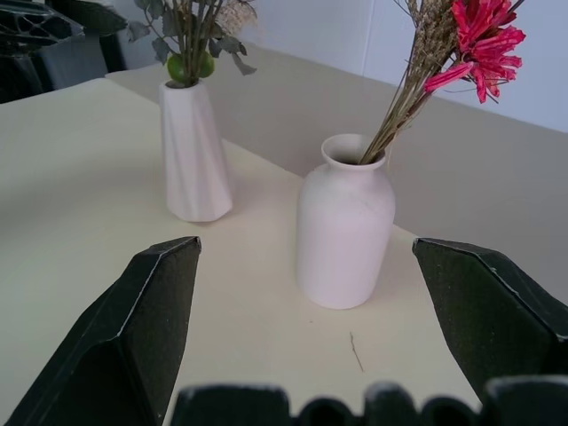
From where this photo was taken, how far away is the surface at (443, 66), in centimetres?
about 19.9 centimetres
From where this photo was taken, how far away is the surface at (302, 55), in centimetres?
about 83.8 centimetres
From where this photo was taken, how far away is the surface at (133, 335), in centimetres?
about 6.0 centimetres
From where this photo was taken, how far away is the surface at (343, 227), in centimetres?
about 25.3 centimetres
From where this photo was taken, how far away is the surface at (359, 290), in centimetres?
about 29.7 centimetres
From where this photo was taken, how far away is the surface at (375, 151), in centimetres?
about 24.1 centimetres
